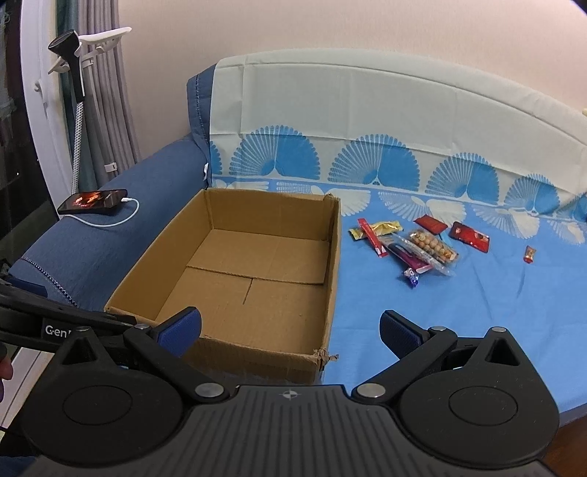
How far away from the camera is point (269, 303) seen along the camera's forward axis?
1.429ft

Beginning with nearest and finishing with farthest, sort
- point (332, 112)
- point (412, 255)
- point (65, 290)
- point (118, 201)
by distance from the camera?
point (65, 290) < point (118, 201) < point (412, 255) < point (332, 112)

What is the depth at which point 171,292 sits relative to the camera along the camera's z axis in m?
0.443

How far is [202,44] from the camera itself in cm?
75.5

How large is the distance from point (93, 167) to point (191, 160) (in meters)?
0.454

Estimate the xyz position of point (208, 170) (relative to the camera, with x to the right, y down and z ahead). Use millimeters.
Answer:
(-248, -223, 772)

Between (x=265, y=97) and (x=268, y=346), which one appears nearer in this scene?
(x=268, y=346)

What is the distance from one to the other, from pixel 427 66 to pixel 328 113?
1.101ft

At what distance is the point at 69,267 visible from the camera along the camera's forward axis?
33.3 cm

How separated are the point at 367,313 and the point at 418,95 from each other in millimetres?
609

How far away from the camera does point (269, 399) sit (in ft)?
0.176

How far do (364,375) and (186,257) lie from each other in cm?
37.3

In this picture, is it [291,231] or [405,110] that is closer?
[291,231]

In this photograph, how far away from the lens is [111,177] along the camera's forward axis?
32.29 inches

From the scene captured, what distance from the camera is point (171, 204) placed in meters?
0.600

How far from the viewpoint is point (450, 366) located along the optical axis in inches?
3.00

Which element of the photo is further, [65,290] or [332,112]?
[332,112]

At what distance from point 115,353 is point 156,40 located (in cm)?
116.8

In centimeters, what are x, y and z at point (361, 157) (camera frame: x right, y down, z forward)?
(19.9, -25.1, 73.6)

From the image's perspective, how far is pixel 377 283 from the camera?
498mm

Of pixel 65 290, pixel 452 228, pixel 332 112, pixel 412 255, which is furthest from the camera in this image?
pixel 332 112

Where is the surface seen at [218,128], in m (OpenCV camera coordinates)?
(-0.213, -0.346, 0.738)

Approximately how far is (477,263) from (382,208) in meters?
0.293
